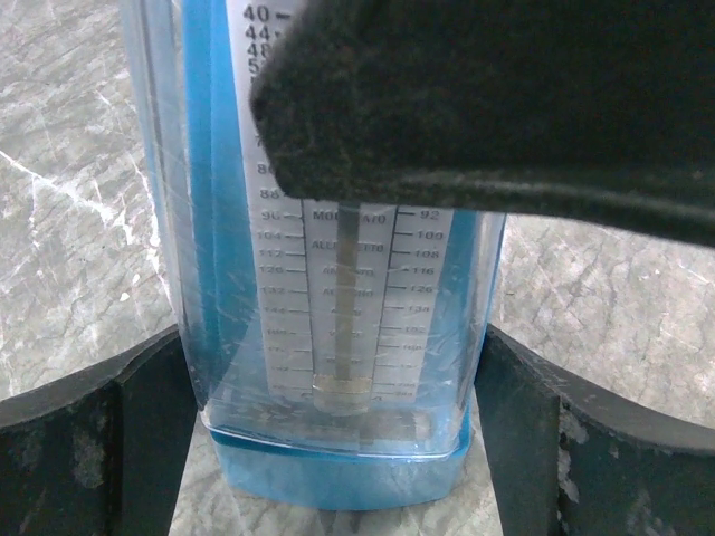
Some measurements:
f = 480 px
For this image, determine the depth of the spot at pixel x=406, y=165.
0.042 m, roughly.
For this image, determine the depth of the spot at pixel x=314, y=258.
0.094 m, roughly.
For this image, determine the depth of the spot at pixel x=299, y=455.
0.139 m, roughly.
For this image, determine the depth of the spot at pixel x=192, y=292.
0.102 m, roughly.
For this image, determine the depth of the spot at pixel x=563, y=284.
0.248 m, roughly.
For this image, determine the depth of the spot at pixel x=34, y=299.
0.232 m, roughly.
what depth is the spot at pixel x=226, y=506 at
Roughly 0.191 m from the viewpoint.
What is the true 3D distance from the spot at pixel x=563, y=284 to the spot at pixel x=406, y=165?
Looks like 0.230 m.
